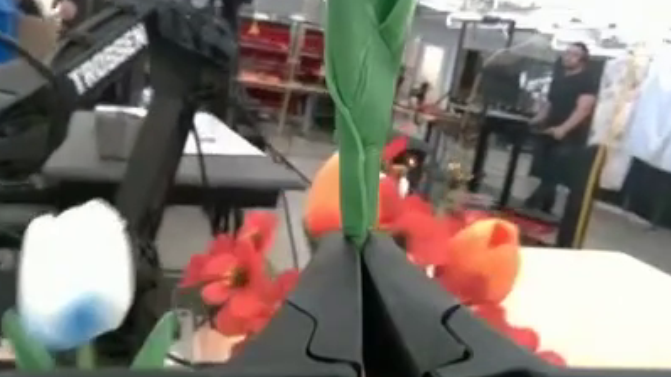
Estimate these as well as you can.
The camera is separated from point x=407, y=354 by 7 cm.
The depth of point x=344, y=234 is 10 cm.
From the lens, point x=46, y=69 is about 36 cm away.
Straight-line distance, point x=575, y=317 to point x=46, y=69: 90 cm.
